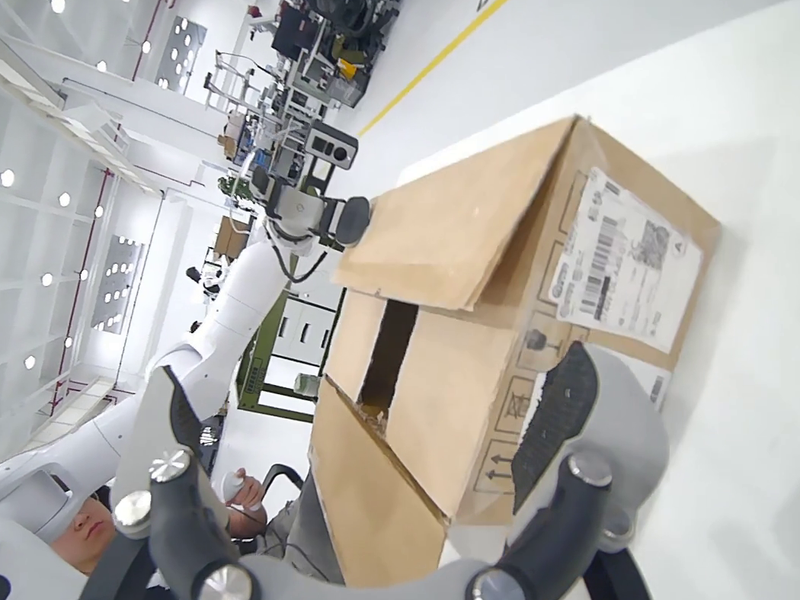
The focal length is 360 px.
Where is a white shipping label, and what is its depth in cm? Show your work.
Position in the image: (625, 254)
Edges: (606, 333), (649, 207)
Apparent span = √((649 − 606)² + (333 − 207)²) = 133 px
Physical span ≈ 8.0 cm
Distance = focal length × physical span / apparent span = 360 × 8.0 / 133 = 21.7 cm
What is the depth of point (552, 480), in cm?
7.1
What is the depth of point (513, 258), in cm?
20.3
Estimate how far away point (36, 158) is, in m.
4.591
